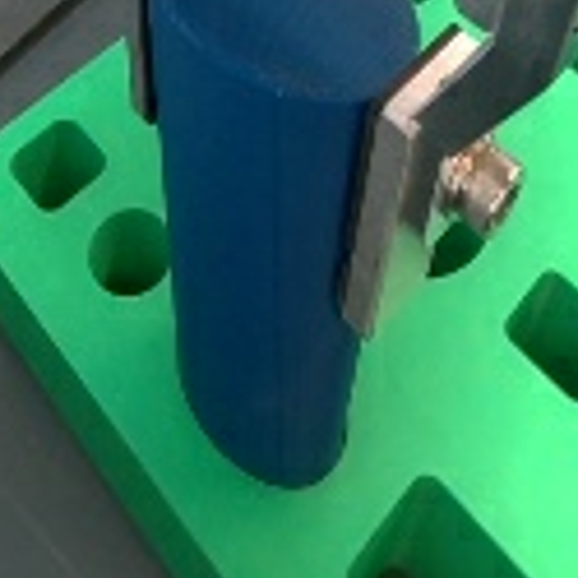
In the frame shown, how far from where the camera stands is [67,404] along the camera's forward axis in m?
0.23

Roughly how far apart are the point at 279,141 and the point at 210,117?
0.01 m

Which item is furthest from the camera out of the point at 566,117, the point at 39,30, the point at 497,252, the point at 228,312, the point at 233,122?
the point at 39,30

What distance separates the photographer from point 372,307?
134mm

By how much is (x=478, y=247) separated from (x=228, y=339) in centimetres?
12.7

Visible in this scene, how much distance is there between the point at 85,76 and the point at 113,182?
4.2 cm

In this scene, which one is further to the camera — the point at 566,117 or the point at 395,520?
the point at 566,117

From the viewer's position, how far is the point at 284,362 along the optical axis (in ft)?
0.51

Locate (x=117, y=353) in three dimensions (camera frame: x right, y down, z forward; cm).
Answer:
(-5.0, 1.4, 20.6)

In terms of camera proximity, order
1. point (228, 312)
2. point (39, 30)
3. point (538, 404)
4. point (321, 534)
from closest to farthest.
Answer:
point (228, 312)
point (321, 534)
point (538, 404)
point (39, 30)

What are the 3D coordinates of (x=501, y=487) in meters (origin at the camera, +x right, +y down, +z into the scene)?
(0.056, 0.040, 0.195)

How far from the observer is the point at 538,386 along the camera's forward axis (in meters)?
0.21

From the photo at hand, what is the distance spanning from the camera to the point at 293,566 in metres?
0.18

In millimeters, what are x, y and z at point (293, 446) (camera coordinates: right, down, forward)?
(1, 29, 176)

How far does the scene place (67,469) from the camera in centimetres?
24.0

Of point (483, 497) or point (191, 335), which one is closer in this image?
point (191, 335)

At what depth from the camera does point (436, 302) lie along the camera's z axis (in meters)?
0.22

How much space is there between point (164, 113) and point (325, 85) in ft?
0.11

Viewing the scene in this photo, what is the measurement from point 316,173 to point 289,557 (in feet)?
0.29

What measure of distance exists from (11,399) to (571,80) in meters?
0.22

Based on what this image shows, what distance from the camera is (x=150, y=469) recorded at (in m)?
0.19

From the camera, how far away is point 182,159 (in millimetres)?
133
